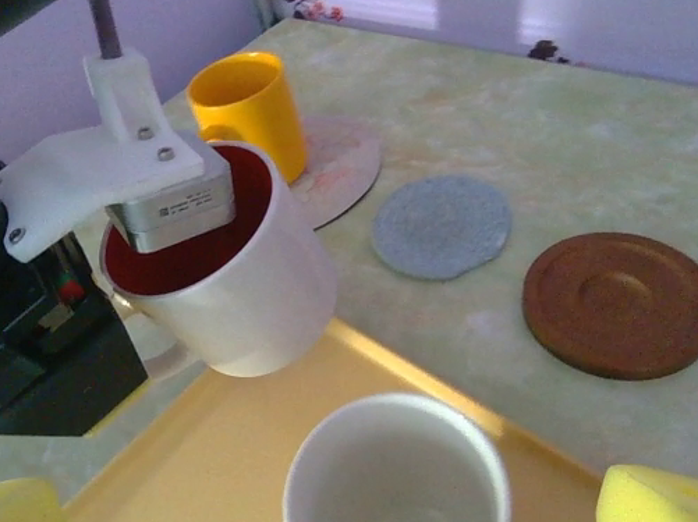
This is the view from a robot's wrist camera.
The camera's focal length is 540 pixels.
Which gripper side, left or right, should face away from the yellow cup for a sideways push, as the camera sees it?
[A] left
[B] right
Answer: [B]
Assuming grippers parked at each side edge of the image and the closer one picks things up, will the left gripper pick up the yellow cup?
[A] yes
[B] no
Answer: [A]
